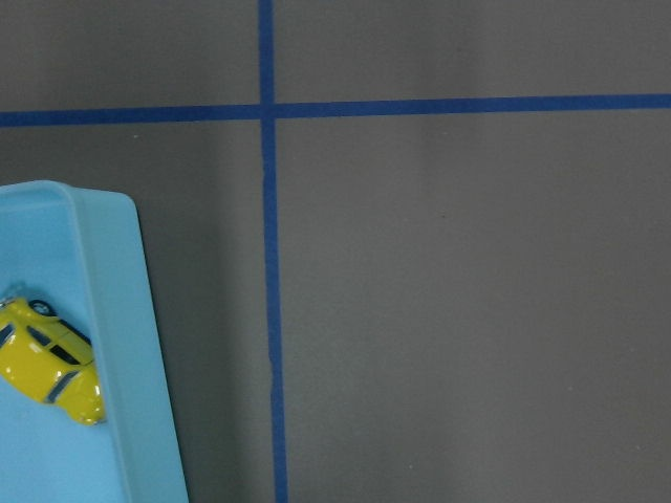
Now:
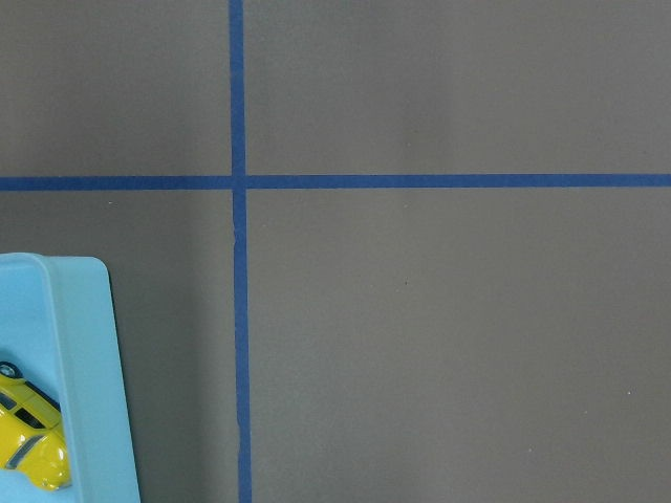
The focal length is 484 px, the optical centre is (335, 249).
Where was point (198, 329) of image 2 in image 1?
[229, 266]
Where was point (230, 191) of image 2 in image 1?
[258, 121]
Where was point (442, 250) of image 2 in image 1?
[483, 183]
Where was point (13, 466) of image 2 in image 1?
[51, 401]
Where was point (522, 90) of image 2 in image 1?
[574, 4]
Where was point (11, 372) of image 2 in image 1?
[44, 310]
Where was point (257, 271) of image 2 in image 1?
[288, 206]
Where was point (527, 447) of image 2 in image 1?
[567, 387]
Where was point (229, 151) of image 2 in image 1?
[255, 77]
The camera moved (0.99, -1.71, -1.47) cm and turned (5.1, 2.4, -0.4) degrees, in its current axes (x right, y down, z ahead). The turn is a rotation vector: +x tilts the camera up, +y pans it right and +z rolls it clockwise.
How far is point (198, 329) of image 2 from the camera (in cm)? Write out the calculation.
Same point in image 1: (229, 266)
Lens distortion: small
Without the rotation = (229, 266) rotated by (-5.1, -2.4, 0.4) degrees = (206, 309)
Disparity in y = 309 - 329 = -20 px
Pixels from centre = 309 - 249 = 60 px
Depth = (focal length × move down - pixels from centre × move ahead) / disparity = (484 × (-1.71) - 60 × (-1.47)) / (-20) = (-827.64 - (-88.2)) / (-20) = -739.44 / (-20) = 37.0 cm
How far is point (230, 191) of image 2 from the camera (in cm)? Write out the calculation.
Same point in image 1: (258, 121)
Lens distortion: small
Without the rotation = (258, 121) rotated by (-5.1, -2.4, 0.4) degrees = (239, 165)
Disparity in y = 165 - 191 = -26 px
Pixels from centre = 165 - 249 = -84 px
Depth = (focal length × move down - pixels from centre × move ahead) / disparity = (484 × (-1.71) - (-84) × (-1.47)) / (-26) = (-827.64 - 123.48) / (-26) = -951.12 / (-26) = 36.6 cm
